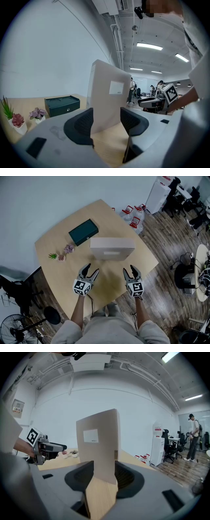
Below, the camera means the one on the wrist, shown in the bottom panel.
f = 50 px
Distance of the spot at <98, 392> from the lens (millimetres)? Leave out the unit.
=> 911
What's the range from the camera to the box seen at <98, 442> (millimetres)? Leave out the unit.
=> 190
depth of the spot at <134, 425>
I need it in millimetres. Leave out the unit.
=> 1051
